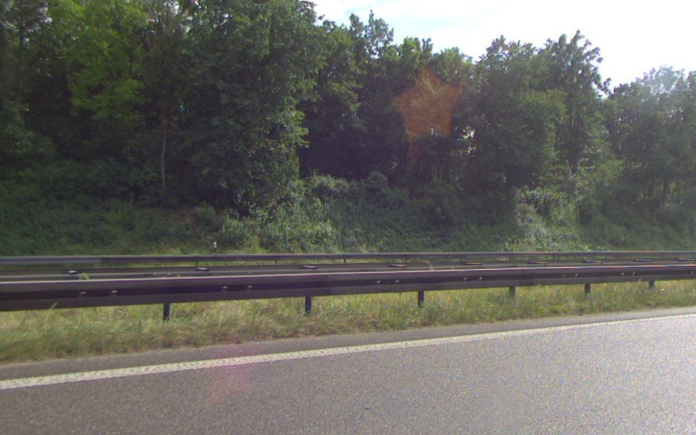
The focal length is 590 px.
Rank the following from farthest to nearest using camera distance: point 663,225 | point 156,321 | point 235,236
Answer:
point 663,225 → point 235,236 → point 156,321

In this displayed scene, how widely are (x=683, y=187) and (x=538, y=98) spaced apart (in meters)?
32.2

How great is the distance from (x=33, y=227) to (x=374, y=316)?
25846 millimetres

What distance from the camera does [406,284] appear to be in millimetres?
8971

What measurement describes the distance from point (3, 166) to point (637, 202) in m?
54.4

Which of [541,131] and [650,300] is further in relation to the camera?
[541,131]

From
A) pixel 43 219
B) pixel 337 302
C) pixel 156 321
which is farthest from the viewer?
pixel 43 219

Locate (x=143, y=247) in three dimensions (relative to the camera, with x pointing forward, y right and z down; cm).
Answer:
(3007, -1030, 147)

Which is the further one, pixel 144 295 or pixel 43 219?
pixel 43 219

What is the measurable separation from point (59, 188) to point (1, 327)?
27.8 meters

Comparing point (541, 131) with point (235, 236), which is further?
point (541, 131)

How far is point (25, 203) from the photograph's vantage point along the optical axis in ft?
98.3

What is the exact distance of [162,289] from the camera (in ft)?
23.9

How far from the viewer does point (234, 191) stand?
36.7 meters

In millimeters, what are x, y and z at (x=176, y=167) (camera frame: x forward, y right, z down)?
(37568, -10826, -3000)

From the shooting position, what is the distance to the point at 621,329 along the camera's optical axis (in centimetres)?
809

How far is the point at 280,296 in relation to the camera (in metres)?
9.53

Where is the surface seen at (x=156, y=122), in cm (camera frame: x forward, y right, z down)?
(3640, -1170, -556)

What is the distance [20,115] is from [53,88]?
2531mm

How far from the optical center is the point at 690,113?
184ft

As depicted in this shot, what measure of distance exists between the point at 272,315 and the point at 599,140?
77.8 meters

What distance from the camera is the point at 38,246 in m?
27.7

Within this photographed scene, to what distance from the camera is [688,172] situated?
63.9 meters
